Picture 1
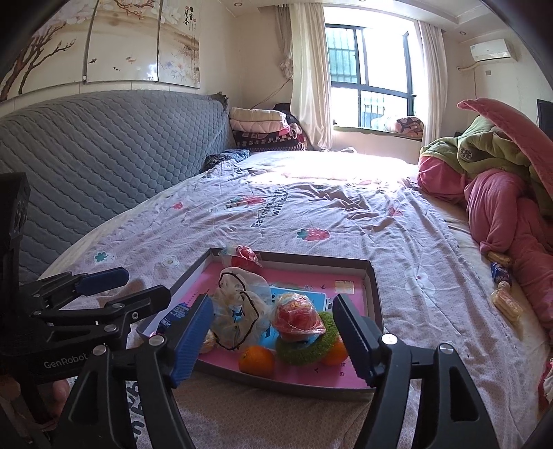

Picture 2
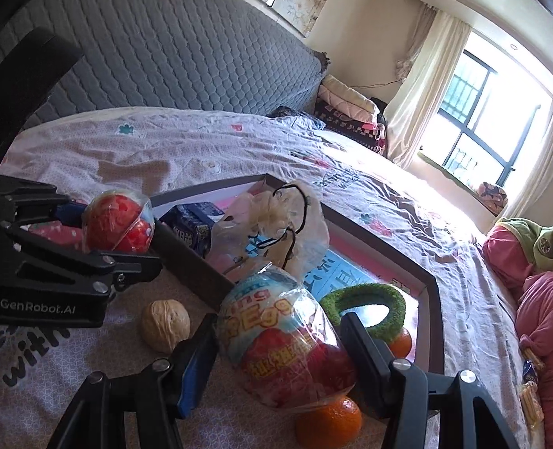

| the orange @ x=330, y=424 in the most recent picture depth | 0.091 meters |
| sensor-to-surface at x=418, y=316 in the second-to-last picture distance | 0.249 meters |
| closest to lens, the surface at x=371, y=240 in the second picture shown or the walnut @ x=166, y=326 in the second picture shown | the walnut @ x=166, y=326 in the second picture shown |
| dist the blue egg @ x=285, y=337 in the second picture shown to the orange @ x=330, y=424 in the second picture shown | 0.066 meters |
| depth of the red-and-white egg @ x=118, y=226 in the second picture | 0.114 meters |
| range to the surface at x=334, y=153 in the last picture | 0.796 meters |
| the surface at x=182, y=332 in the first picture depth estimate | 0.081 meters |
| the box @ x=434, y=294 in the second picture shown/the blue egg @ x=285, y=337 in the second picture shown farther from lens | the box |
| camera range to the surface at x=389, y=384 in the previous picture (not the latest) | 0.052 meters |
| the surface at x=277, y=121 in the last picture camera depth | 0.892 meters |
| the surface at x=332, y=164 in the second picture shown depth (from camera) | 0.673 meters |
